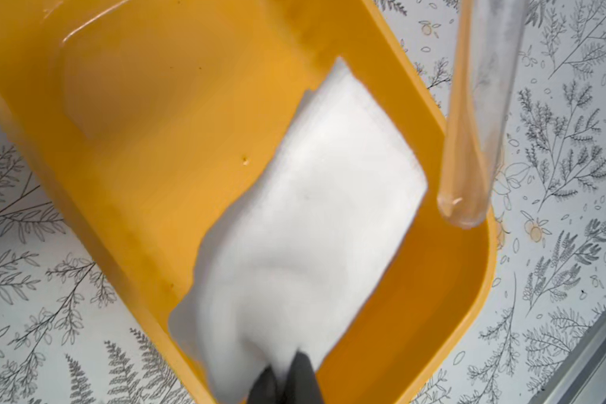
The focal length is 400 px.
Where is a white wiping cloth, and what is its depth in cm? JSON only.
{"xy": [329, 187], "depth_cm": 9.0}
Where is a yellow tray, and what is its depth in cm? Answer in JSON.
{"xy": [159, 15], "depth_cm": 22.8}
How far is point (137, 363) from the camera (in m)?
0.206
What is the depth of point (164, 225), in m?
0.214
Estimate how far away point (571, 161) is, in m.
0.321
